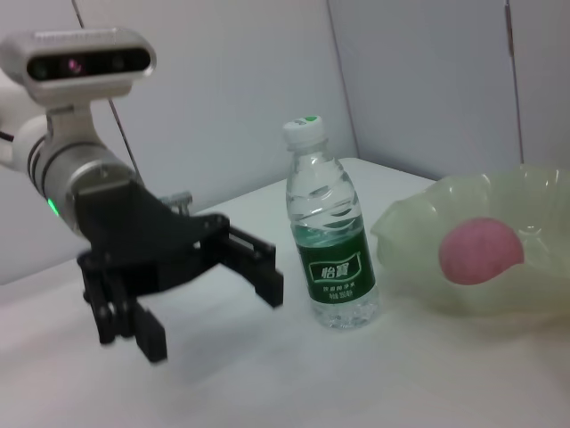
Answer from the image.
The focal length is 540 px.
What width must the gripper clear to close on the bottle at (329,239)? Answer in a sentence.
The bottle at (329,239) is approximately 0.057 m in width.
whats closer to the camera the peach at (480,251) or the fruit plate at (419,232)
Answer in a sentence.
Comparing the peach at (480,251) and the fruit plate at (419,232), the smaller distance from the camera belongs to the peach.
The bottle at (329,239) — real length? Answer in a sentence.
The physical length of the bottle at (329,239) comes to roughly 0.180 m.
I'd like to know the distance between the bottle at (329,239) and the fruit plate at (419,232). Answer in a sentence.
The vector from the bottle at (329,239) to the fruit plate at (419,232) has a length of 0.154 m.
